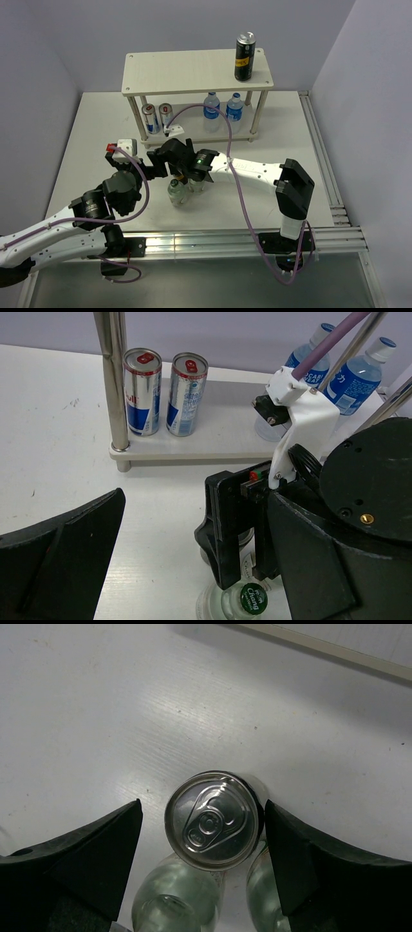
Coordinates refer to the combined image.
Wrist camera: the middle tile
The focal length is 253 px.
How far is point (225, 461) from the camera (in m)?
0.515
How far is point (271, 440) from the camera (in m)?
0.481
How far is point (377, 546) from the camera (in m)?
0.071
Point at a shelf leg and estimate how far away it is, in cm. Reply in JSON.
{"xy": [115, 383], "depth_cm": 30.4}
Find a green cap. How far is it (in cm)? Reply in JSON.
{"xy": [255, 597], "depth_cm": 22.9}
